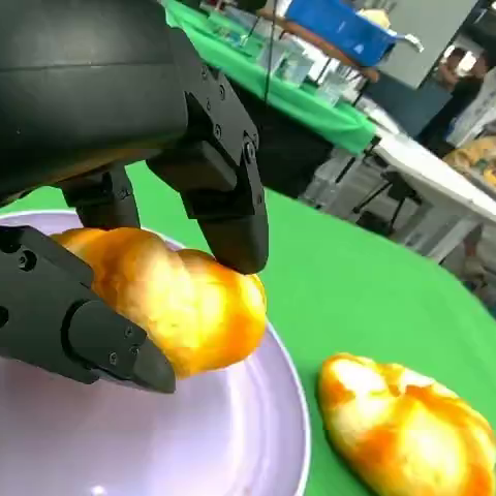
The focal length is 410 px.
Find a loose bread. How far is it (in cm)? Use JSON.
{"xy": [406, 428], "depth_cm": 21.2}
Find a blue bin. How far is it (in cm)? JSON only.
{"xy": [344, 20], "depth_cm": 84.0}
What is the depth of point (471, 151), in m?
2.51
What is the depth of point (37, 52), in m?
0.06
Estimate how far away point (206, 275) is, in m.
0.14
